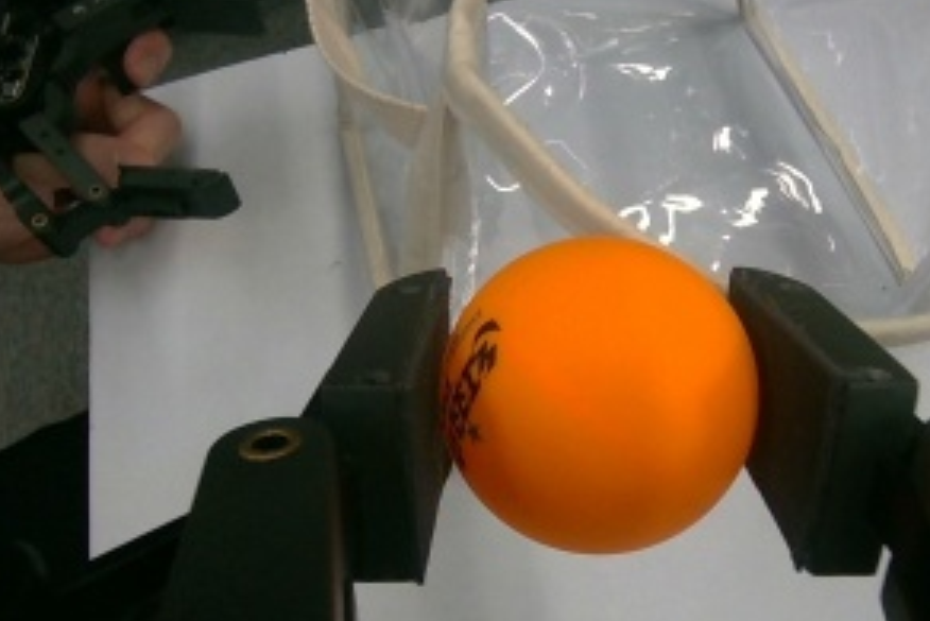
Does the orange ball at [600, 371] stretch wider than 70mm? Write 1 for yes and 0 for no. 0
